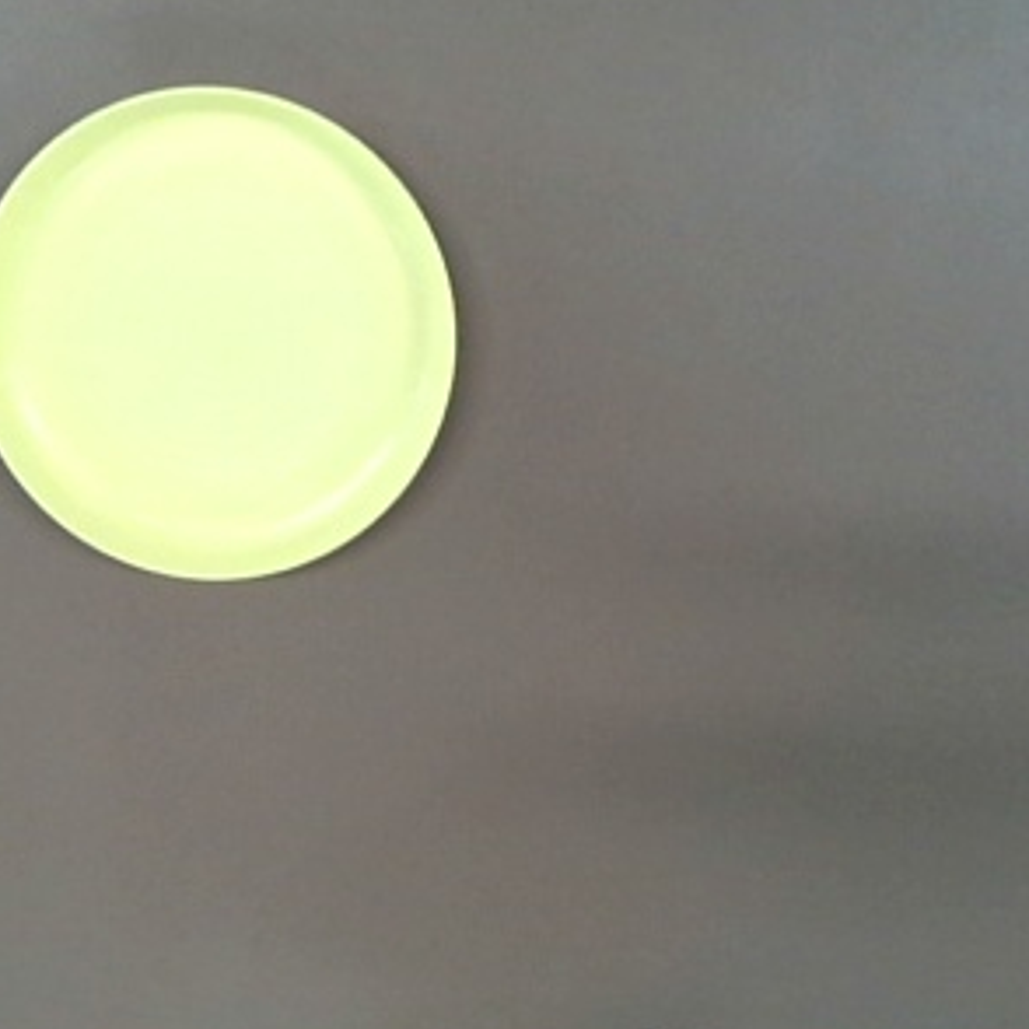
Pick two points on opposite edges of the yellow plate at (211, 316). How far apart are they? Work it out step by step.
True size ≈ 18.3 cm
Opposite edges: (210, 89), (210, 579)
Apparent size = 579 - 89 = 490 px
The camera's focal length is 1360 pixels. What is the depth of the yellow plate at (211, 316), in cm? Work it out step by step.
Distance = focal length * true size / apparent size = 1360 * 18.3 / 490 = 50.8 cm
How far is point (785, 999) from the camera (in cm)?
57.2
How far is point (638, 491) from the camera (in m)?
0.53
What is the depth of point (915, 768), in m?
0.55
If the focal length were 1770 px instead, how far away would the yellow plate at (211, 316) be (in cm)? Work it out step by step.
Distance = focal length * true size / apparent size = 1770 * 18.3 / 490 = 66.1 cm
